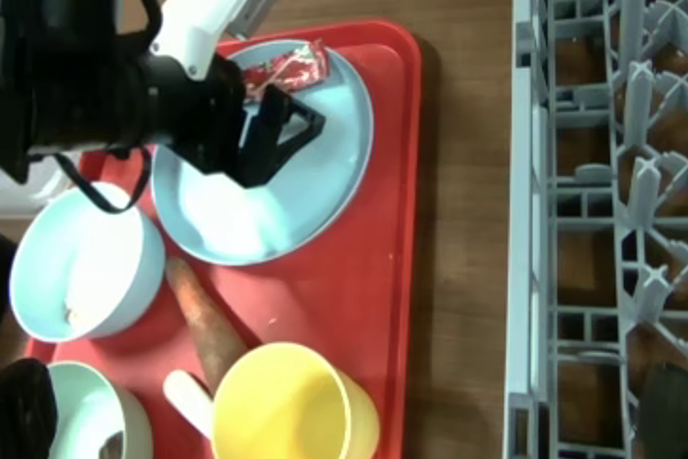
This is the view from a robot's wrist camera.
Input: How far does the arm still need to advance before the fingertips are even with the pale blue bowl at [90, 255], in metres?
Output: 0.333 metres.
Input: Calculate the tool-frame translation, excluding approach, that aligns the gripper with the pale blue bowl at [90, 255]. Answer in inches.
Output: Left by 8.0 inches, then down by 7.5 inches.
